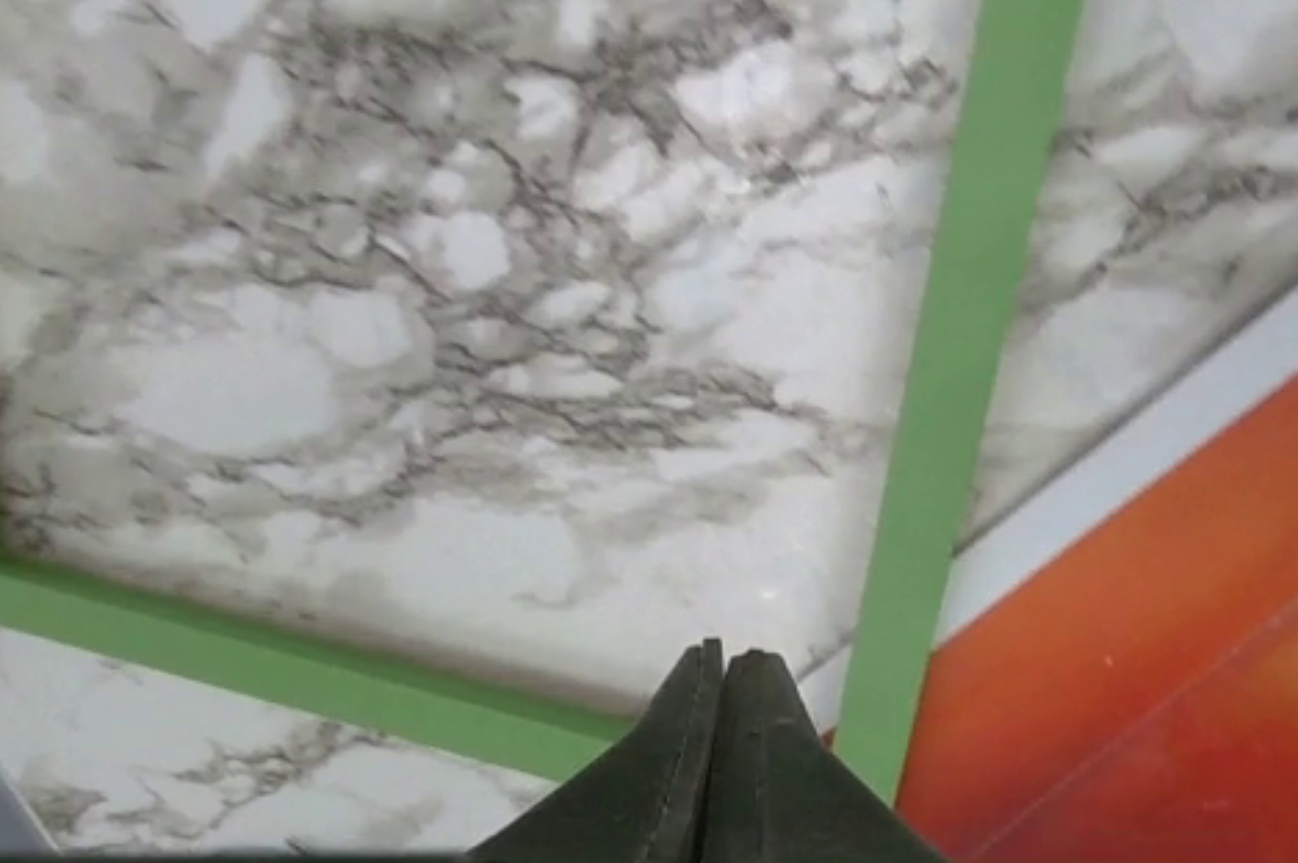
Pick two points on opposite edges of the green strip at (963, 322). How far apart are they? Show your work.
Real size ≈ 2.1 cm
Edge pixels: (923, 313), (1004, 331)
Size in the image = √((1004 − 923)² + (331 − 313)²) = 83 px
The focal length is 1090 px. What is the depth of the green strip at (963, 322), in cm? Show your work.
Distance = focal length × real size ÷ size in the image = 1090 × 2.1 ÷ 83 = 27.6 cm
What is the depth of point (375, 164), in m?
0.296
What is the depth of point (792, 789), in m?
0.093
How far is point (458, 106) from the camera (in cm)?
28.5
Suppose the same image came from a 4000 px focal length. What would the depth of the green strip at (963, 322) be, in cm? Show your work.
Distance = focal length × real size ÷ size in the image = 4000 × 2.1 ÷ 83 = 101.2 cm
